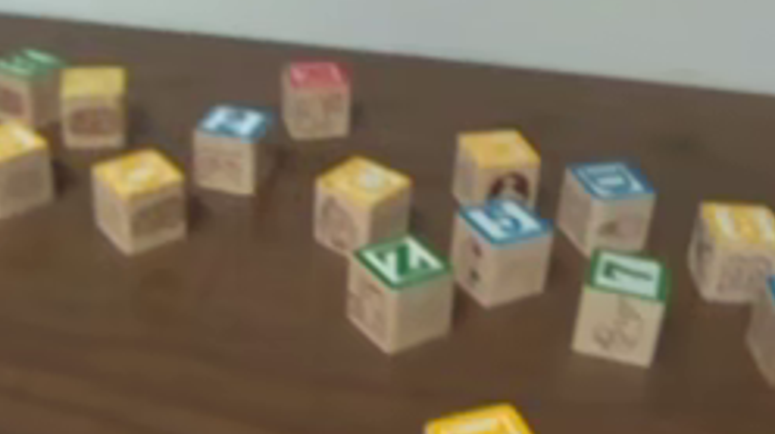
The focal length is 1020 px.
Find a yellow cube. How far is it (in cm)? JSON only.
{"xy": [498, 167], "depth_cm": 45.6}
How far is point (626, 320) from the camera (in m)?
0.38
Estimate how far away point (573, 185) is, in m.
0.45
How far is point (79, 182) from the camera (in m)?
0.48
